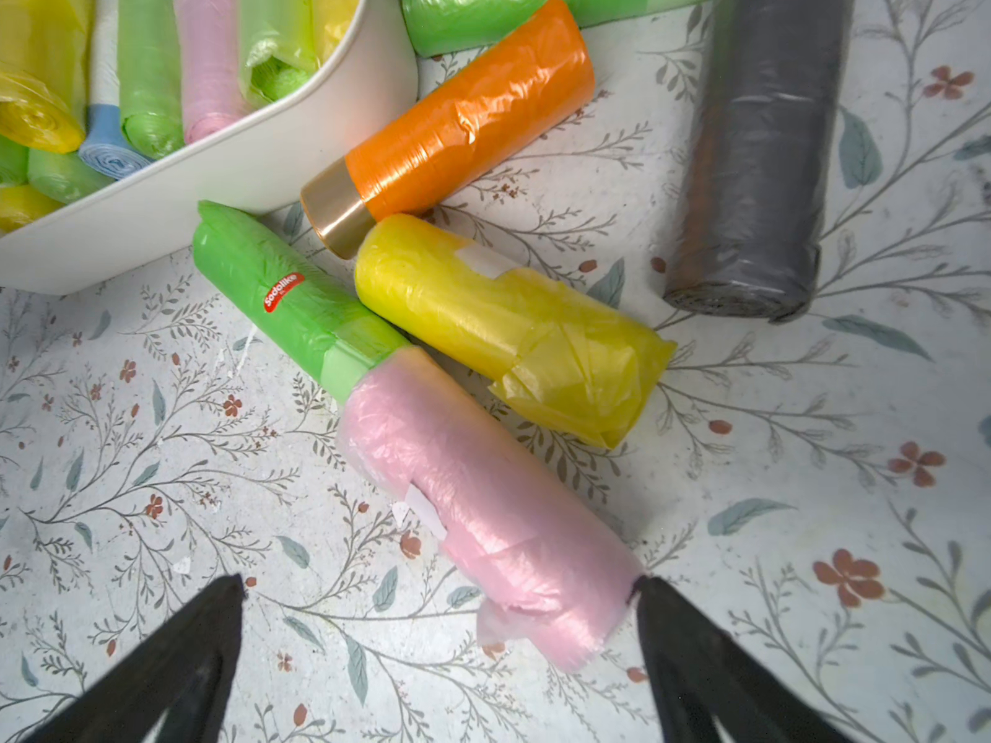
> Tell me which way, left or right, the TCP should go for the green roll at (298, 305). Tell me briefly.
Going by the photo, left.
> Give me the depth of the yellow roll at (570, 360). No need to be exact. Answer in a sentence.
Its depth is about 15 cm.
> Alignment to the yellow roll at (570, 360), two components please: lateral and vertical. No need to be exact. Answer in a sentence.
The move is 5 cm to the right and 2 cm up.
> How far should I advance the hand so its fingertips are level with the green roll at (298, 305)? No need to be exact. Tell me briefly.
Close to 14 cm.
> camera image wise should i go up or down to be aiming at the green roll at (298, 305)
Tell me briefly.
Up in the wrist-cam view.
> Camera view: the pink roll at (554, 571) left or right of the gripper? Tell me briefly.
The pink roll at (554, 571)? right.
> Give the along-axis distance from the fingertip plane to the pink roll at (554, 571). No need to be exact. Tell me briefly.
Around 4 cm forward.
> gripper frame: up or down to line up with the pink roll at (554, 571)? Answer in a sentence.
In the end effector's frame, the vertical direction toward the pink roll at (554, 571) is down.
